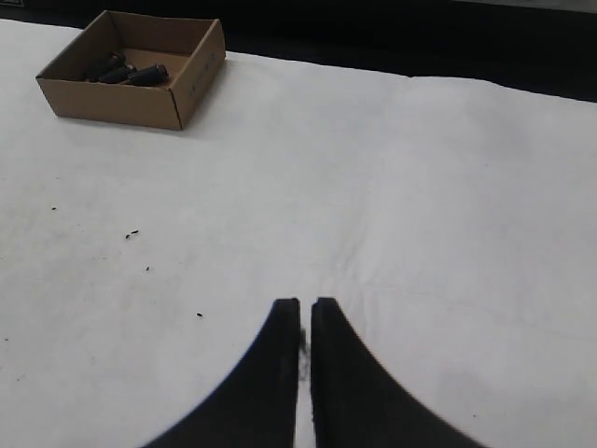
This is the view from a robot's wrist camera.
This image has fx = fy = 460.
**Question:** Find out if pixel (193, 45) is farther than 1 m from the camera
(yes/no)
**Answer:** no

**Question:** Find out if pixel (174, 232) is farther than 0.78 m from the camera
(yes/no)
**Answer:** no

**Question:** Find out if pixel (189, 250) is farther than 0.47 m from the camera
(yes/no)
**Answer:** no

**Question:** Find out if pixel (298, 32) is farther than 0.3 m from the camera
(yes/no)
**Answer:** yes

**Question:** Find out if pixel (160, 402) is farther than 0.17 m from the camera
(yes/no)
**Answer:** yes

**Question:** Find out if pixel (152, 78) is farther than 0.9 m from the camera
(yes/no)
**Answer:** no

